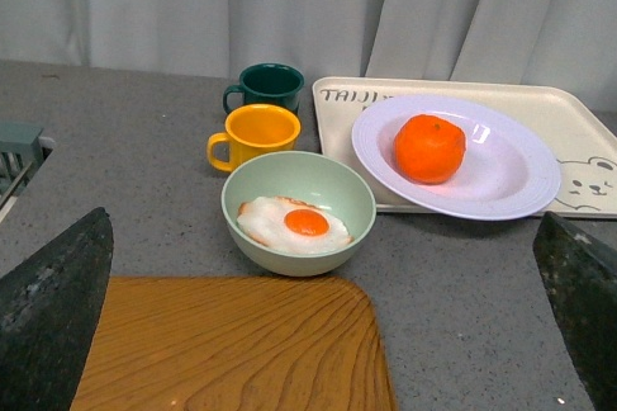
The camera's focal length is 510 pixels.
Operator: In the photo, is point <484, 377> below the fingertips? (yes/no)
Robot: Yes.
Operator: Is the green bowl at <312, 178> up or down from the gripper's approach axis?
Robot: Move the gripper down.
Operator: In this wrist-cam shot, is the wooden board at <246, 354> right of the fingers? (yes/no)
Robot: No.
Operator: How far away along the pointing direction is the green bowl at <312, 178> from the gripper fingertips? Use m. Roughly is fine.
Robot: Estimated 0.33 metres.
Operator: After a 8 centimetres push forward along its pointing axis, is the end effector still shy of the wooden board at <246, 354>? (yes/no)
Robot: Yes.
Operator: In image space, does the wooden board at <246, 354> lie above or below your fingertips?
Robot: The wooden board at <246, 354> appears below the fingertips in the photo.
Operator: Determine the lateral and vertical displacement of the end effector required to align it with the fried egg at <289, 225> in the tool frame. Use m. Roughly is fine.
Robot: Move the gripper 0.01 metres to the right and 0.23 metres down.
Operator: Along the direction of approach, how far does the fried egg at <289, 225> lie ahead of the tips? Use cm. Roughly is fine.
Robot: 27 centimetres along the approach axis.
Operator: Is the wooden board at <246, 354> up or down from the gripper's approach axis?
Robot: The gripper should go down.
